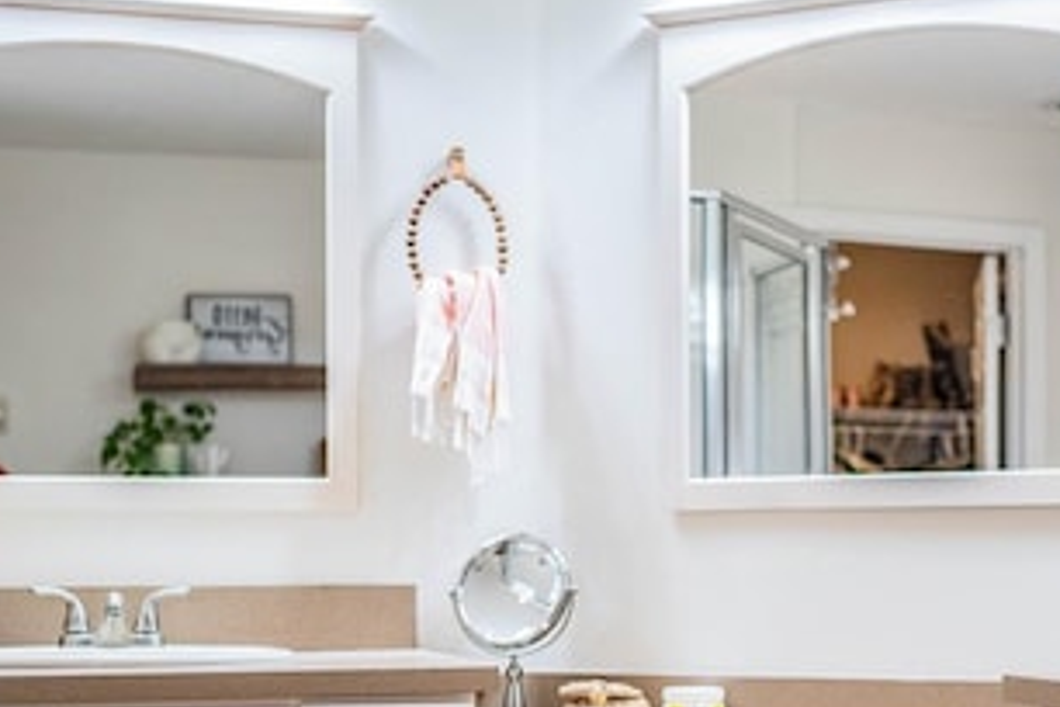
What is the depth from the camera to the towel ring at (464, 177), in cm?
305.9
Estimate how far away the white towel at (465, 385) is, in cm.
298.0
